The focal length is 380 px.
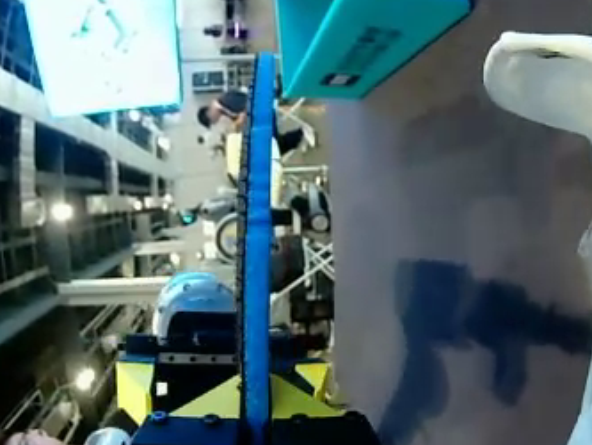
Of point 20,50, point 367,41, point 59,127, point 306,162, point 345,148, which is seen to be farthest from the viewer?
point 59,127

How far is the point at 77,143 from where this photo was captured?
643.2cm

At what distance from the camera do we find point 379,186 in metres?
0.621

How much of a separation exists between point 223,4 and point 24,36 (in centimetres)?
387.3

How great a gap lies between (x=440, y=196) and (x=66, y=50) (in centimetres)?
153.5

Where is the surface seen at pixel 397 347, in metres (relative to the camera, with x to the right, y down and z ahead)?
(0.168, 0.201, 0.570)

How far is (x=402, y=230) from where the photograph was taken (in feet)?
1.798

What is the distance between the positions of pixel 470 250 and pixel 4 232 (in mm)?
6632

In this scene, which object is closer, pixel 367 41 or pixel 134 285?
pixel 367 41

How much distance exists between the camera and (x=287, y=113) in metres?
3.960

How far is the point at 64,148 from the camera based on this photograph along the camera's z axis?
249.59 inches

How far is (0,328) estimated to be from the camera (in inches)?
169.13

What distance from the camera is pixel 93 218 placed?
6895mm

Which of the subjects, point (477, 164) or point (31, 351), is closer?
point (477, 164)

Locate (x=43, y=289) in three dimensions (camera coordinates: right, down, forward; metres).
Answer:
(-4.589, 1.191, 5.638)

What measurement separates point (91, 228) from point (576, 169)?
7.990m

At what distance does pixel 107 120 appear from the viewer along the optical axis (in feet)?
22.156

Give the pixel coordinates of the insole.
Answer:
[255,248]
